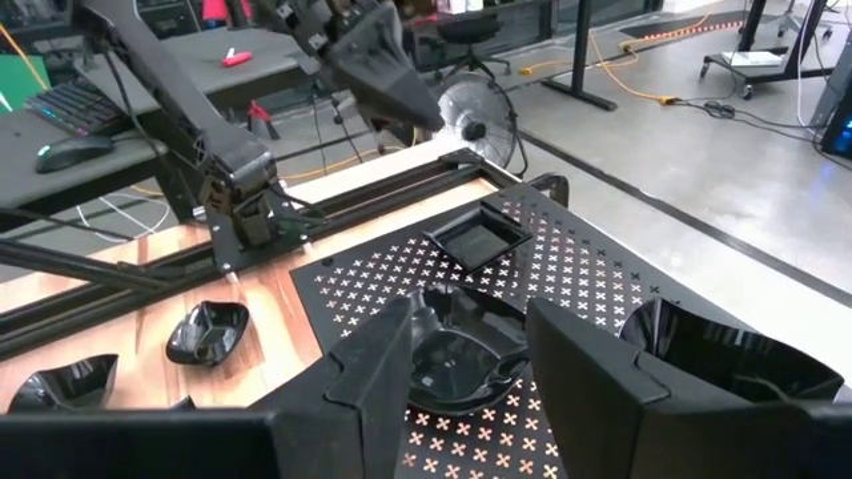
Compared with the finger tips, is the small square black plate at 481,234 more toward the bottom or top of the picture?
Top
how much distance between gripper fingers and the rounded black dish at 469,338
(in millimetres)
139
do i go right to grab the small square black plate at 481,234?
Yes
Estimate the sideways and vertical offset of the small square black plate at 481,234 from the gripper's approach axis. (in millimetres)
right: 27, then down: 66
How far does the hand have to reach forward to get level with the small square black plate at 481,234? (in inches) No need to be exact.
9
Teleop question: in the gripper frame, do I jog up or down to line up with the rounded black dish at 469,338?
down
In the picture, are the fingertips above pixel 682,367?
Yes
